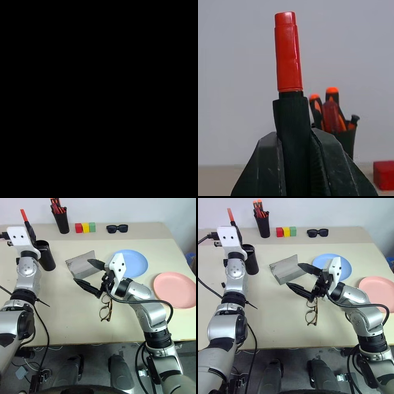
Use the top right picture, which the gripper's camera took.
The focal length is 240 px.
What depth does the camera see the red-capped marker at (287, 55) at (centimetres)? 9.8 centimetres
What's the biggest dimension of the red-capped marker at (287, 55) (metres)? 0.034 metres
